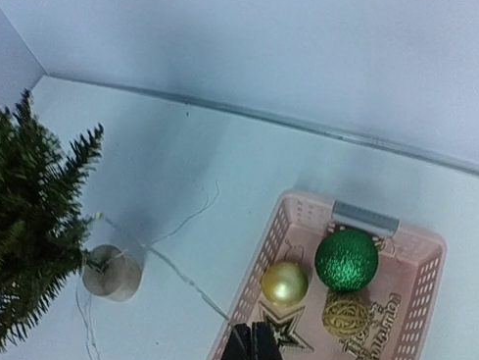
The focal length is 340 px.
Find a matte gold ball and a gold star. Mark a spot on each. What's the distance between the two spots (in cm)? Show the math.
Matte gold ball: pixel (284, 281), depth: about 38.0 cm
Gold star: pixel (282, 327), depth: about 39.1 cm
Offset across the image: about 6.7 cm
Depth offset = 39.1 - 38.0 = 1.1 cm
Distance = sqrt(offset across the image^2 + depth offset^2) = sqrt(6.7^2 + 1.1^2) = 6.8 cm
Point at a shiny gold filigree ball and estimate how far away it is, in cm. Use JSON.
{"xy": [345, 313], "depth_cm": 34.3}
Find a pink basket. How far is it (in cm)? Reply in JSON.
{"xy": [404, 285], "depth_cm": 39.6}
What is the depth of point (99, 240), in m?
0.491
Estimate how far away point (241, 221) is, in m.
0.479
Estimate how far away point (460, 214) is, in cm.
43.4
